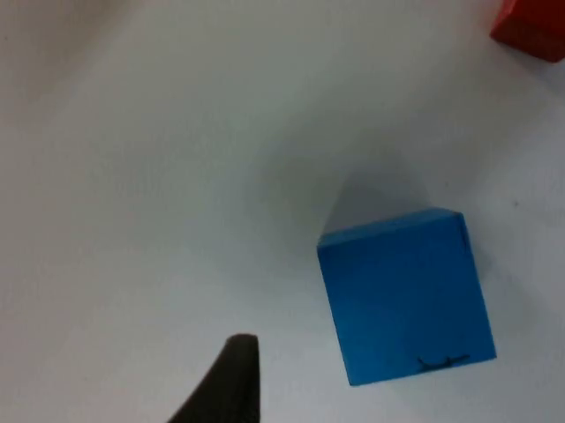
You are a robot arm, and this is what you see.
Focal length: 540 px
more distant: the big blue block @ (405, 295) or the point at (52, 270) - The point at (52, 270).
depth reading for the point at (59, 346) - 0.243m.
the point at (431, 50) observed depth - 0.222m.
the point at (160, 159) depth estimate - 0.235m.
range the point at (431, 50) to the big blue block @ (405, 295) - 0.107m.
